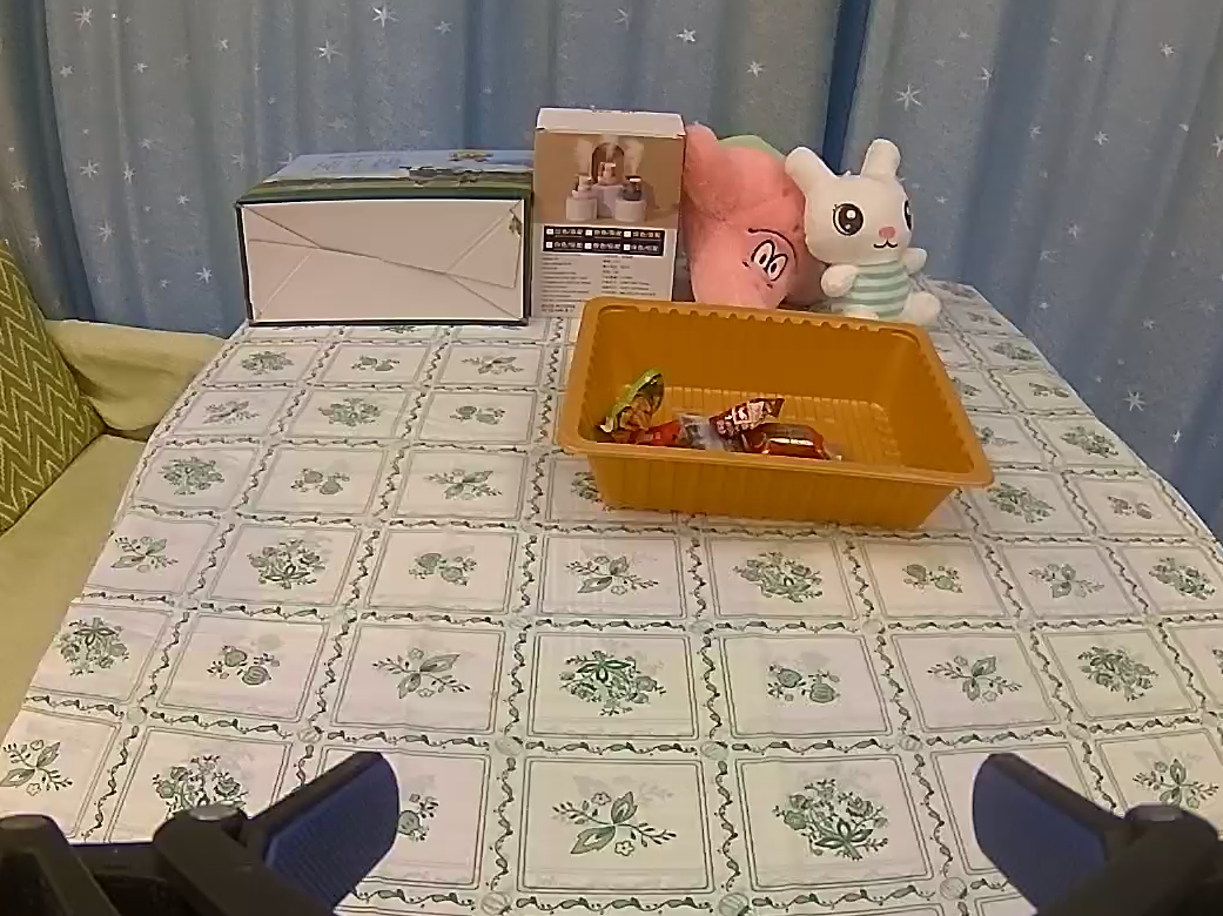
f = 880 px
After a left-right mirror of this image, would the white box located at 392,236 sit in the right or left half?
1. left
2. right
=> 2
Is the orange tray located at 869,385 closer to the image's left edge than to its right edge?
1. yes
2. no
=> 2
